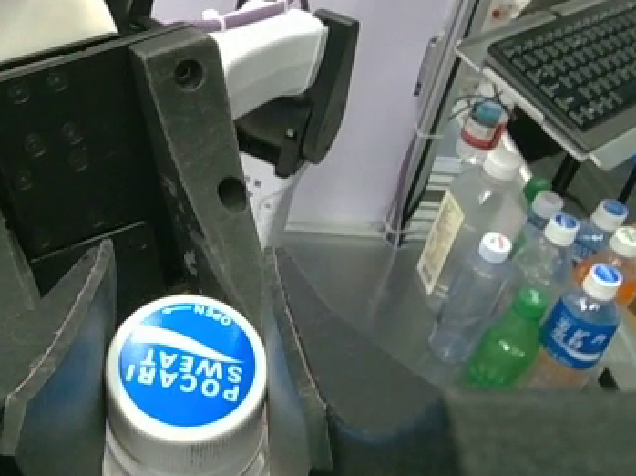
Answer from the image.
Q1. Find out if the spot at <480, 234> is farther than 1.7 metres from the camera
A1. No

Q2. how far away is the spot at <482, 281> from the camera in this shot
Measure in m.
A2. Looks like 0.846 metres.

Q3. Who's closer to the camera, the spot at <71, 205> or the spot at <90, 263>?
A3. The spot at <90, 263> sits closer.

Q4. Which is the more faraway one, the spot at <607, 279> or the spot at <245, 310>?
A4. It would be the spot at <607, 279>.

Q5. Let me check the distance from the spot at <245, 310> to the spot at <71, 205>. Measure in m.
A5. I'd say 0.055 metres.

